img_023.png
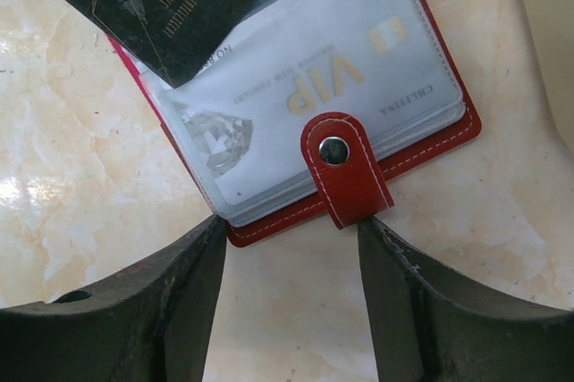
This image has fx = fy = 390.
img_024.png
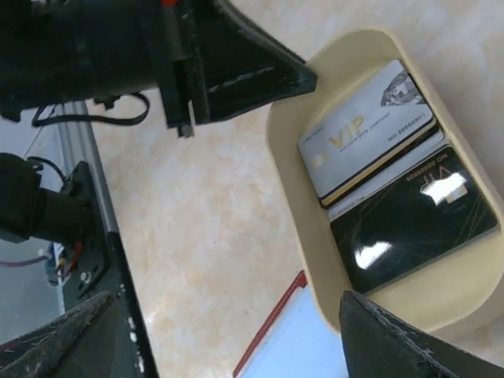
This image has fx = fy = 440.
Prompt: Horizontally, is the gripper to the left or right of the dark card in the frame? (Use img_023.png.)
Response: Right

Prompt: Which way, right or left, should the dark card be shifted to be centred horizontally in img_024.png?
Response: Left

